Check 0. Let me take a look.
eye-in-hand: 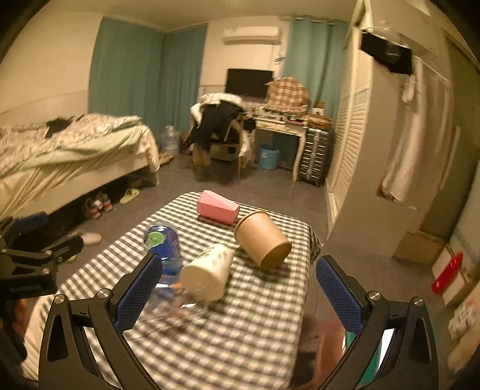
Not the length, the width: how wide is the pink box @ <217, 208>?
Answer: My estimate is 64 mm.
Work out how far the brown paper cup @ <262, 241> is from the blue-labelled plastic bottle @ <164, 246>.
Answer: I'd say 161 mm.
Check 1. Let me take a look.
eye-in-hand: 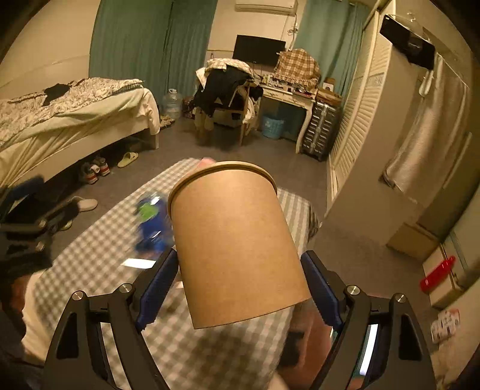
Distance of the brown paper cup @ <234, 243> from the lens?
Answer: That's 88 mm.
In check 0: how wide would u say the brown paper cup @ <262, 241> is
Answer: It measures about 74 mm.
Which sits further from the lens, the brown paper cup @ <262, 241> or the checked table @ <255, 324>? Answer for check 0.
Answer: The brown paper cup is further away.
